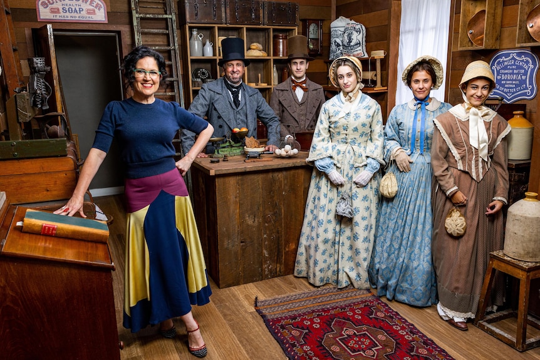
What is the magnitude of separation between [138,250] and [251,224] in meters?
1.07

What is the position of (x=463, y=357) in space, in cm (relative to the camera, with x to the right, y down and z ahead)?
(106, 97, 248)

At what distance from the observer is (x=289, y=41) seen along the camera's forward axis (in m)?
4.64

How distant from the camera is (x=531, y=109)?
2861mm

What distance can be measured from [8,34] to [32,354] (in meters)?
3.22

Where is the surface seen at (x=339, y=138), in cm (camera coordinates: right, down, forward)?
(49, -30, 320)

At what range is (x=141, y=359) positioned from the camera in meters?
2.49

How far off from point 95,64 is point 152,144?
4.03 meters

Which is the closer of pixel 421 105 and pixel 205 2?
pixel 421 105

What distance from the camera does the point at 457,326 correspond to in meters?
2.77

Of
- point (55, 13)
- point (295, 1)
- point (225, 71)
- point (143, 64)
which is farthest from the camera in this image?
point (295, 1)

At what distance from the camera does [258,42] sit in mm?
5727

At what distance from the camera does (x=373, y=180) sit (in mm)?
3184

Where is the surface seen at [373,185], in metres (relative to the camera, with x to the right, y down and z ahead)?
(0.73, 0.04, 3.19)

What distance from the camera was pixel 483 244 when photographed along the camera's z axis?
111 inches

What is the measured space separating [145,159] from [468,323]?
86.5 inches

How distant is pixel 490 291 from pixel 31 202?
2.65m

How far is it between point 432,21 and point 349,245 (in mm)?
2733

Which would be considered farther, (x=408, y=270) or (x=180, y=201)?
(x=408, y=270)

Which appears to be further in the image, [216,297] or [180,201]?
[216,297]

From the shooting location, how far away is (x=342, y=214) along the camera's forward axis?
10.3 feet

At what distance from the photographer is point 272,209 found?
11.0ft

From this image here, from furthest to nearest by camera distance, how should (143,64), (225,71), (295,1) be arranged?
1. (295,1)
2. (225,71)
3. (143,64)
